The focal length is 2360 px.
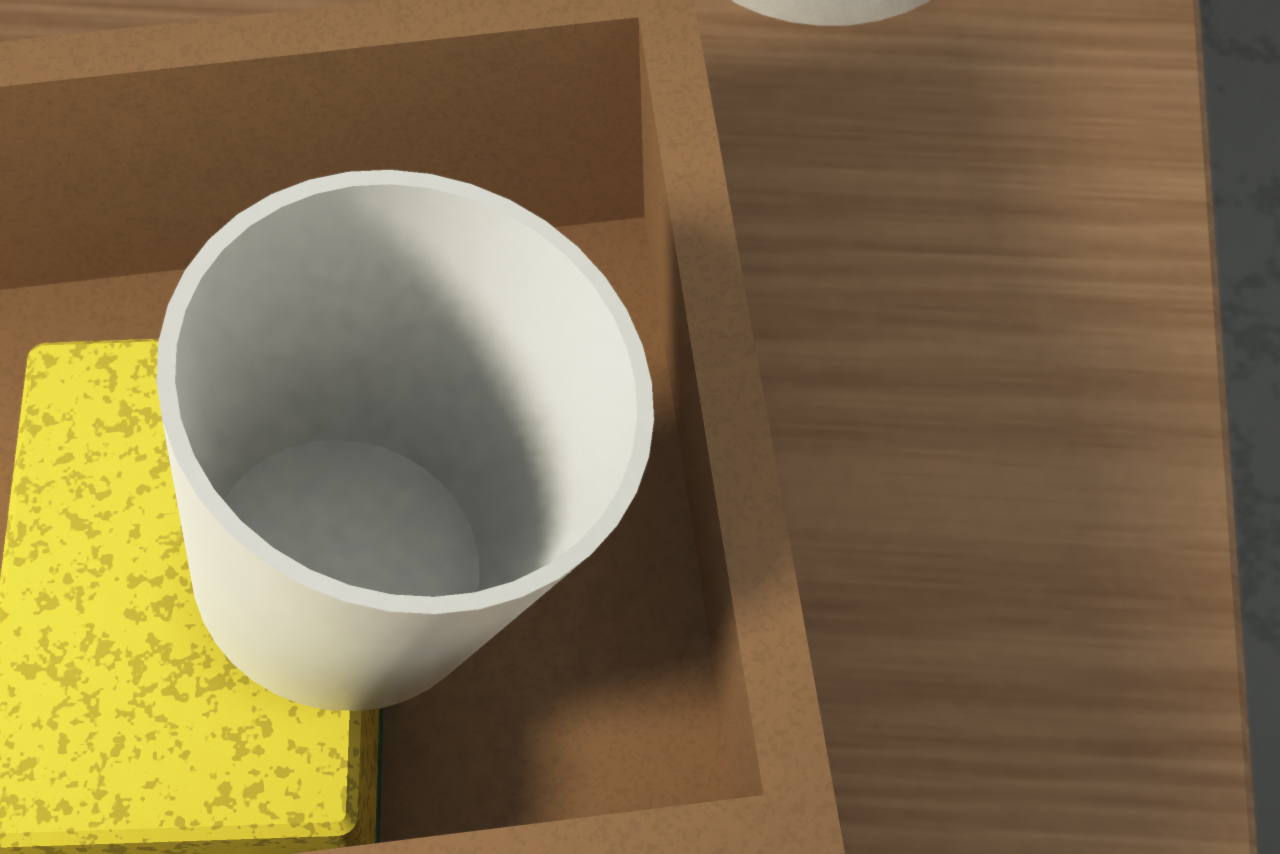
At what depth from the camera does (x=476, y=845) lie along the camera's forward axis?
0.404 m

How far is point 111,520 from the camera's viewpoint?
1.565 ft

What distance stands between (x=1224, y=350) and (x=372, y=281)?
3.961 ft

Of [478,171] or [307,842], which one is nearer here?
[307,842]

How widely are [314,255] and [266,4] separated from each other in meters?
0.191

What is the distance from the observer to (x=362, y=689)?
437 millimetres

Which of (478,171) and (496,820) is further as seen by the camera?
(478,171)

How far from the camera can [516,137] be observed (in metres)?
0.526

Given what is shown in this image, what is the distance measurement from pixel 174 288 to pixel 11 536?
0.309 ft

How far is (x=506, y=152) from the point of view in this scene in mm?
530

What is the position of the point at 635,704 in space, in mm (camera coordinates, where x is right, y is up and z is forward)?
(-1, -58, 495)

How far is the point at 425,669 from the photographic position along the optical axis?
42.8cm

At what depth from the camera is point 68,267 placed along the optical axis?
1.795 ft

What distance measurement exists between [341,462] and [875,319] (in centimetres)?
13.9

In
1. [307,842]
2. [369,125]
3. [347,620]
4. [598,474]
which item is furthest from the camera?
[369,125]

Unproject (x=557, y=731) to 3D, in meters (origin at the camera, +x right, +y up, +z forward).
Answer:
(-0.017, -0.064, 0.492)

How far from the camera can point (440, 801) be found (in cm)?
48.4

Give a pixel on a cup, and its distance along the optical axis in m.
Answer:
(391,428), 0.474 m
